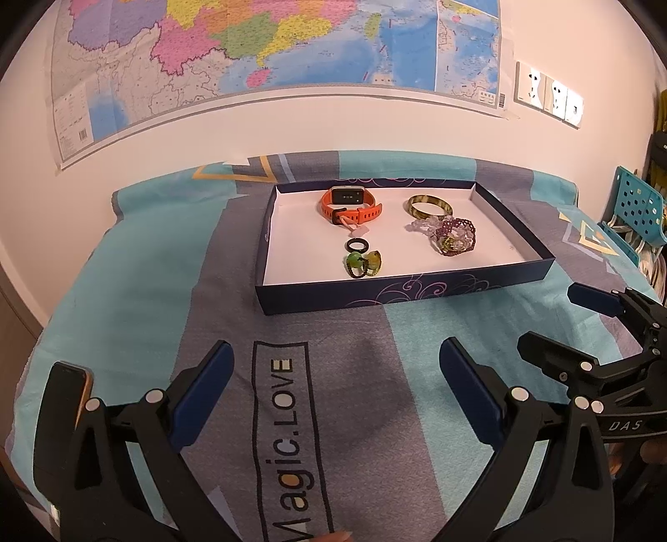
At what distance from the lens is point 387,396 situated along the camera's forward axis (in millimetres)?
147

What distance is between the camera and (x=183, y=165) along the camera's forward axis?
1.182 ft

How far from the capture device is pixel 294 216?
30.4cm

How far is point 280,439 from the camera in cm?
12.5

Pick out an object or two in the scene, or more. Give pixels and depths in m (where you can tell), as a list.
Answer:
- orange smart band (350,204)
- dark blue shallow box (334,296): 0.190 m
- black phone (63,400)
- olive bangle (430,207)
- black ring (357,246)
- teal chair (638,209)

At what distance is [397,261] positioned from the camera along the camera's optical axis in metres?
0.244

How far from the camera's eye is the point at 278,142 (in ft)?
1.195

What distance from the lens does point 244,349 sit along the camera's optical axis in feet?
0.564

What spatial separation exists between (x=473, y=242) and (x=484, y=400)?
0.226 m

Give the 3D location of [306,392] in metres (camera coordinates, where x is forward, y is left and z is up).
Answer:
(0.150, 0.019, -0.079)

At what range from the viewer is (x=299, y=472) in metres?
0.109

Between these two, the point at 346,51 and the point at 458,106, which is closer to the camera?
the point at 346,51

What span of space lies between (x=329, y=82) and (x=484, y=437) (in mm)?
422

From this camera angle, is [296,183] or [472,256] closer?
[472,256]

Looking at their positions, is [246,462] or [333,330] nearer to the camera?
[246,462]

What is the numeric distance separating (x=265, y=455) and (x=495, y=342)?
0.606ft

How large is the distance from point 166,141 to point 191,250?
0.781 ft

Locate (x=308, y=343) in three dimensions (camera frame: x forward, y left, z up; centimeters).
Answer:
(17.9, 2.0, -5.4)
